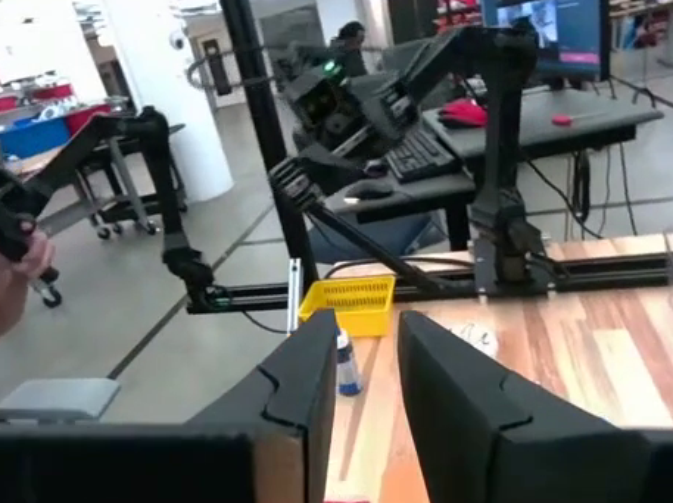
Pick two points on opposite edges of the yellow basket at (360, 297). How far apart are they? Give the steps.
Real size: about 15.6 cm
Edges: (301, 305), (390, 305)
Size in pixels = 390 - 301 = 89 px
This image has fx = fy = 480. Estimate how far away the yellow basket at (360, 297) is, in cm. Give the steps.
Depth = focal length * real size / size in pixels = 480 * 15.6 / 89 = 84.1 cm
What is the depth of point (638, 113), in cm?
109.3
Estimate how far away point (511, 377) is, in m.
0.072
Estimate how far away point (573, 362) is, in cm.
63.7
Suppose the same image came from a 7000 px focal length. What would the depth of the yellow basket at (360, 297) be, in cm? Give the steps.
Depth = focal length * real size / size in pixels = 7000 * 15.6 / 89 = 1227.0 cm
